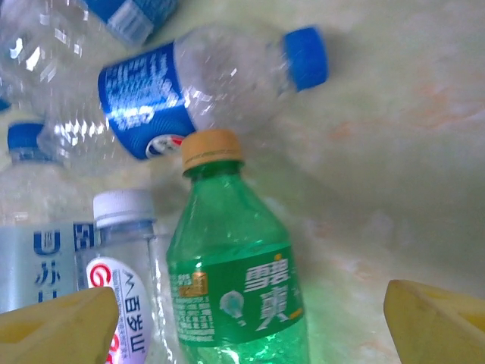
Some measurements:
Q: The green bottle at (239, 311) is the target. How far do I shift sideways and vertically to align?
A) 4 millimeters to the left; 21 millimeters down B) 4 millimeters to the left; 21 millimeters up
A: A)
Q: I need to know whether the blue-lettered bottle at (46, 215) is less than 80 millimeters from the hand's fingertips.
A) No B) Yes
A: A)
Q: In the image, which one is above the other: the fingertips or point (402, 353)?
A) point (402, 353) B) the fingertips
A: B)
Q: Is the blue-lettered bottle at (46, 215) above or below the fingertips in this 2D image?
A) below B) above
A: B)
